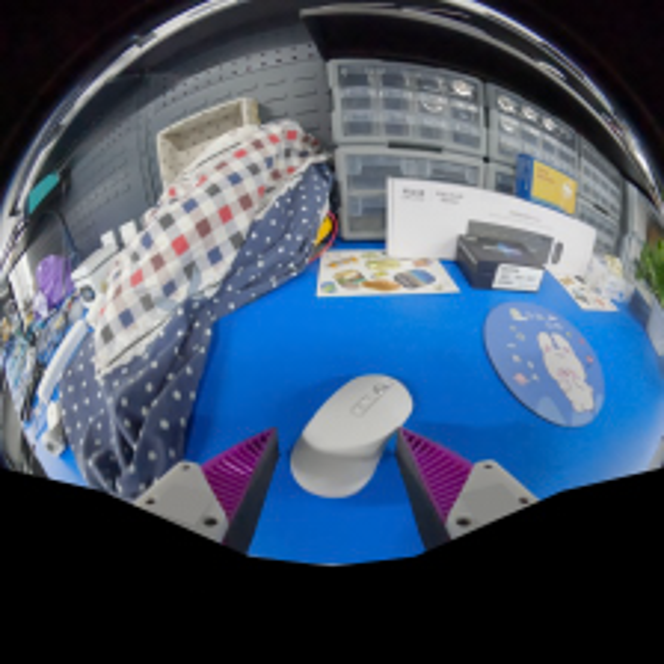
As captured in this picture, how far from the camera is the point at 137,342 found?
0.25 m

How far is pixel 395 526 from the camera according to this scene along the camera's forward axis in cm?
14.2

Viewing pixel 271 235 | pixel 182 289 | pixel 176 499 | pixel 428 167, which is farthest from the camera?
pixel 428 167

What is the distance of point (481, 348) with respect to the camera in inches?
10.40

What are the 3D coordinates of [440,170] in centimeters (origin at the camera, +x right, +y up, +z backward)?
(19.2, 28.7, -36.8)

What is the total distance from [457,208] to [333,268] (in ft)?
0.77

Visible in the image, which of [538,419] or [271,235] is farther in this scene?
[271,235]

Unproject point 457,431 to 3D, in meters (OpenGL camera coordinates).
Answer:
(0.109, -0.087, -0.195)

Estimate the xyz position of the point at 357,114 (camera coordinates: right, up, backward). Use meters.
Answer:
(0.041, 0.364, -0.317)

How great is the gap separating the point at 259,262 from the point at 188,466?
297mm

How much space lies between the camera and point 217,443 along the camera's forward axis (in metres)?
0.20

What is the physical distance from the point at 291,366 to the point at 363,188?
337 mm

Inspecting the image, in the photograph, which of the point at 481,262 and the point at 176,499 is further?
the point at 481,262

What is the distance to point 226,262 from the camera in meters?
0.31

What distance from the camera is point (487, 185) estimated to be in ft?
1.20

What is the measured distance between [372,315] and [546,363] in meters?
0.24

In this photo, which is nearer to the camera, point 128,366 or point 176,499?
point 176,499

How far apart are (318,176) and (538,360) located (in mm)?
435

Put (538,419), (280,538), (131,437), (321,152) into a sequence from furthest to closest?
(321,152) → (538,419) → (131,437) → (280,538)

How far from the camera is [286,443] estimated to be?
20.1cm

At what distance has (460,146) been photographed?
1.084 feet

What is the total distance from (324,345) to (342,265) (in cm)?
18.4

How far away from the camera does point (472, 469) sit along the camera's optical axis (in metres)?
0.09
